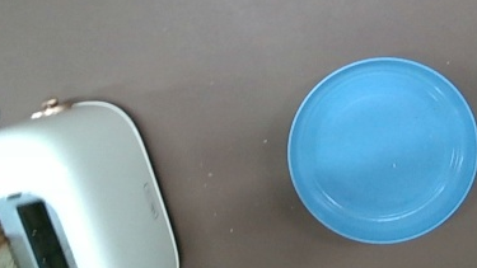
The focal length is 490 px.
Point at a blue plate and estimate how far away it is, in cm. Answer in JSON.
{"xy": [383, 139], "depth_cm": 52.9}
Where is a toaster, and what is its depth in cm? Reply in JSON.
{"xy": [64, 179], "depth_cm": 38.8}
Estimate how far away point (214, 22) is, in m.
0.521
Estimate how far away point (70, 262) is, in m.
0.395
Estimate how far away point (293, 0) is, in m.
0.515
